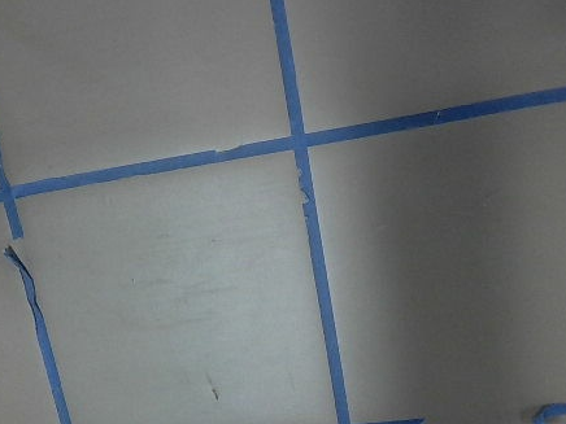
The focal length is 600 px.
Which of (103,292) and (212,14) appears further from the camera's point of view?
(103,292)

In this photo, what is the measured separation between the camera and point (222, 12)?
44.2cm

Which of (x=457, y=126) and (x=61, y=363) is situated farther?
(x=61, y=363)

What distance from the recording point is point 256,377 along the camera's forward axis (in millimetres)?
491

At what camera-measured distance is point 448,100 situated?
439mm

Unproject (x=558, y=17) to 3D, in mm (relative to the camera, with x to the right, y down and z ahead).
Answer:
(187, -132, 423)

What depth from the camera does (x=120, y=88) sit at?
45.8cm

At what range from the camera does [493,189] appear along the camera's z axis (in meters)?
0.45

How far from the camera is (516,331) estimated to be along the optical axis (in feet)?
1.52

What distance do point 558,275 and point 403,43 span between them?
8.10 inches

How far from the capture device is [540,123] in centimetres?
43.6

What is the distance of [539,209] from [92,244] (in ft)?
1.13

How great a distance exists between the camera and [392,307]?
470 millimetres

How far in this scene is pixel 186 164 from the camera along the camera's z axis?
0.46 m

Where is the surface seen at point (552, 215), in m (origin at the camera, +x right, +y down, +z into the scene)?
(0.195, 0.003, 0.447)

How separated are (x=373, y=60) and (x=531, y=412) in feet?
0.98

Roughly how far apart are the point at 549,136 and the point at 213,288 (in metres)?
0.27

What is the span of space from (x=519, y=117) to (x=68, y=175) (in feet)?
1.12

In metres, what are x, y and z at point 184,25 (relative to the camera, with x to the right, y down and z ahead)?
(-0.072, -0.137, 0.445)

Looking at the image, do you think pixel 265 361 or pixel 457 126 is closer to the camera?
pixel 457 126

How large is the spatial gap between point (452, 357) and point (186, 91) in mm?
290
